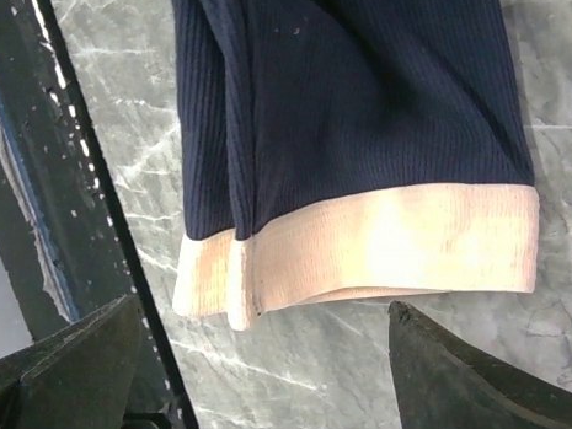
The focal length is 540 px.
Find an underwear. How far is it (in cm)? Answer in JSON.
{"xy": [359, 175], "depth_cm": 20.2}
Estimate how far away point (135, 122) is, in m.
0.275
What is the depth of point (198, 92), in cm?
16.1
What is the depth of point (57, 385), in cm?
9.7
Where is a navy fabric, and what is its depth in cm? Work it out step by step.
Position in the image: (348, 82)
Edge pixels: (179, 98), (514, 79)
Apparent size = sqrt((514 - 179)^2 + (98 - 79)^2) = 336 px
True size ≈ 11.0 cm
Distance from the camera = focal length * true size / apparent size = 540 * 11.0 / 336 = 17.7 cm
